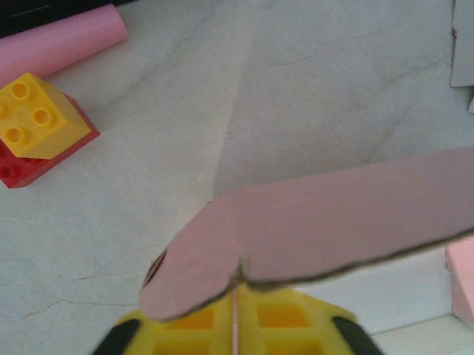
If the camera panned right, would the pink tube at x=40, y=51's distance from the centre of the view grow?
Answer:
yes
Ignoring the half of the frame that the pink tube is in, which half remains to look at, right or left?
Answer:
right
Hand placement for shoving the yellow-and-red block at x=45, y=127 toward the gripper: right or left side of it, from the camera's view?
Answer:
left
